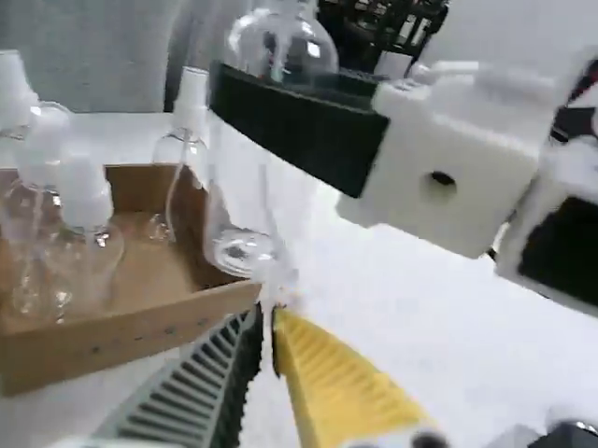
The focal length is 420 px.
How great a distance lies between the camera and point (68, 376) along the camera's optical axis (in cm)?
27.0

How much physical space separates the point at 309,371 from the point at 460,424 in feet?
0.841

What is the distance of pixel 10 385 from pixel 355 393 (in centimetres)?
25.5

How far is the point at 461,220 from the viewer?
0.117 meters

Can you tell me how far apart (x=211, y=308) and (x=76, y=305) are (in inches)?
3.84

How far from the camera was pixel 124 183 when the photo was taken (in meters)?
0.372

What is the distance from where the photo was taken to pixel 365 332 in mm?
344

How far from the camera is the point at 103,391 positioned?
0.272 metres

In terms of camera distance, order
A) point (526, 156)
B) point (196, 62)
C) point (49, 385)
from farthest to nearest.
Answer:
point (196, 62), point (49, 385), point (526, 156)

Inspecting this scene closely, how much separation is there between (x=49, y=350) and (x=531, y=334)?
382mm

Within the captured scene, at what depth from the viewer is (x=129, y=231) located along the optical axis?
1.240ft

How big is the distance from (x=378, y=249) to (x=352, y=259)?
37mm

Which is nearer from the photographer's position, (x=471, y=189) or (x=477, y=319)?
(x=471, y=189)

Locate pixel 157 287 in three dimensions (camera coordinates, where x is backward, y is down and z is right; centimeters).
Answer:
(-33.9, 5.0, -11.5)

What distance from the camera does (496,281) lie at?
0.430 m

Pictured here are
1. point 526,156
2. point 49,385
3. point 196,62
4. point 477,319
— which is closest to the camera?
point 526,156

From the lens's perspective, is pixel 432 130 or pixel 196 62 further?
pixel 196 62

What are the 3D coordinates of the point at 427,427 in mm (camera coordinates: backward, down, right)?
(-75, 36, 22)

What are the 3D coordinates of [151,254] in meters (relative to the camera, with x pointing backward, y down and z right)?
(-0.360, 0.025, -0.127)

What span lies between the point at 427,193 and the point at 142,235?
12.36 inches

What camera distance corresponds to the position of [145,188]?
0.387m

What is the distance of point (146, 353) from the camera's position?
0.293 metres

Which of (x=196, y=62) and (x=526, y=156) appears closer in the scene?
(x=526, y=156)
